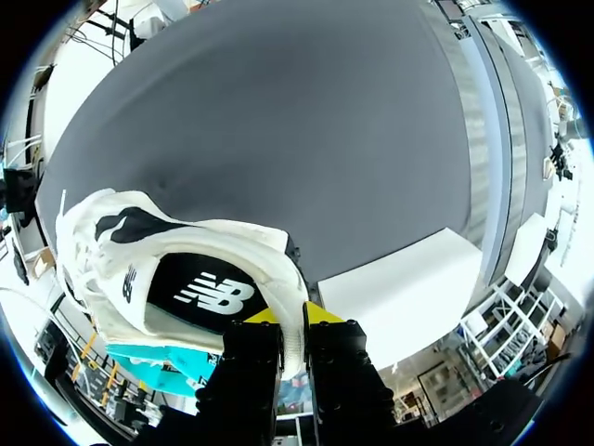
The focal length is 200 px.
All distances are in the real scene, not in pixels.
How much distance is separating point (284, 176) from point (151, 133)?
0.912 ft

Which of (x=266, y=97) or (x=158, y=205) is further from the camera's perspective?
(x=158, y=205)

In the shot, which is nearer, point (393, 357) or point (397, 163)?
point (397, 163)

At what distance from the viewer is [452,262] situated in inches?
12.11

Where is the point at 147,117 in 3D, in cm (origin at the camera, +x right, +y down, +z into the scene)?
(-28.6, -21.3, 25.1)

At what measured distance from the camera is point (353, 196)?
1.165ft

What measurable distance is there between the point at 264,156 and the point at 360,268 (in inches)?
11.99

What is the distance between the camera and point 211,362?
1.482ft

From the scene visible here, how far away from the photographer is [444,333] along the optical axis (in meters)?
0.40

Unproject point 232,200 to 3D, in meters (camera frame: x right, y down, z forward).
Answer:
(-0.113, -0.050, 0.338)

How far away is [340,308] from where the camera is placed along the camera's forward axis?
0.33 metres

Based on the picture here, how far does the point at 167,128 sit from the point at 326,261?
415mm

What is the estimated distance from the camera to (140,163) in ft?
0.94

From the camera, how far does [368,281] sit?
371 millimetres

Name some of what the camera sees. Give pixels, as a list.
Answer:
- sneaker (187, 269)

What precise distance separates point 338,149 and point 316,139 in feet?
0.14

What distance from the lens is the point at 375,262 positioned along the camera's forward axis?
1.348ft

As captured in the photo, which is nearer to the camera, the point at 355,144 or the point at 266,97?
the point at 266,97
